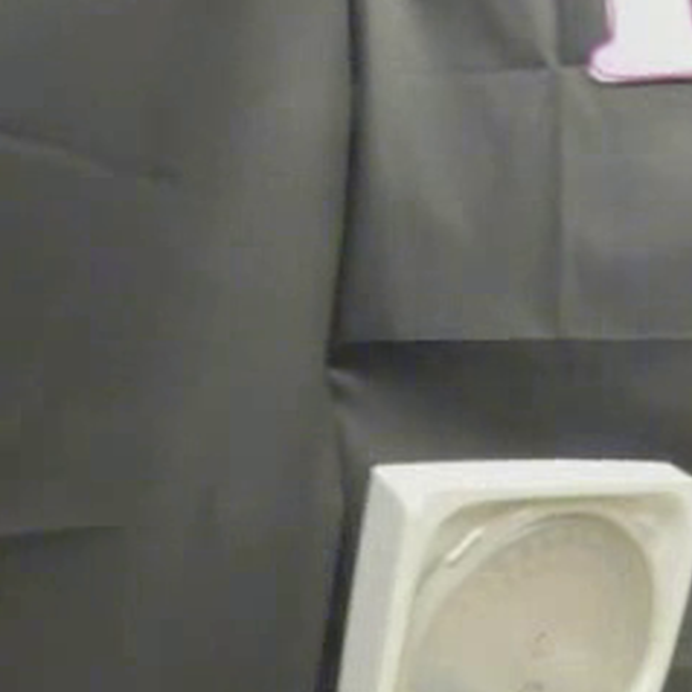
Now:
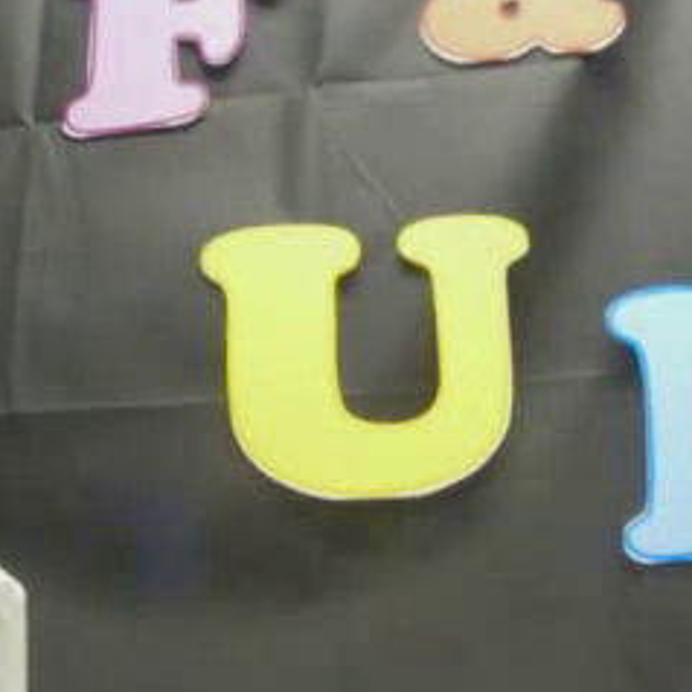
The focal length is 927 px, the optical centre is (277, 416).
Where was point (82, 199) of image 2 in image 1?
[619, 140]
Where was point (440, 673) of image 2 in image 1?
out of view
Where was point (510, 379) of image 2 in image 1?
out of view
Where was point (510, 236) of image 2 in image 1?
out of view
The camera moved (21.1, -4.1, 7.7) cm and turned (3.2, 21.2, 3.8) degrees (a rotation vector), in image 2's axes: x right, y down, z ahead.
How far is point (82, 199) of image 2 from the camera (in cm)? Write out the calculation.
Match in image 1: (619, 140)
Lens distortion: too large to triangulate
Depth by eye ≈ 95.2 cm
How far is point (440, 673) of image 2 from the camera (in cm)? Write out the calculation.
Match in image 1: out of view, so can't triangulate
Depth by eye ≈ 81.7 cm
